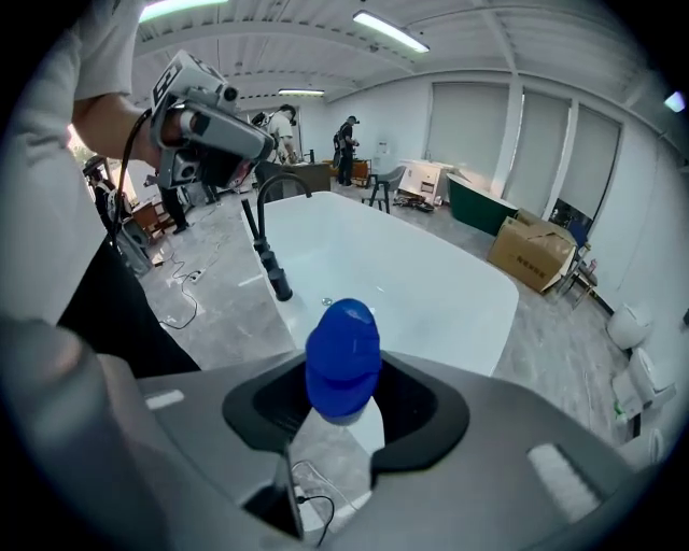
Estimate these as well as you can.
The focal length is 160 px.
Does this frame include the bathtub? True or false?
true
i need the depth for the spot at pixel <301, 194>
Estimated at 1.95m.
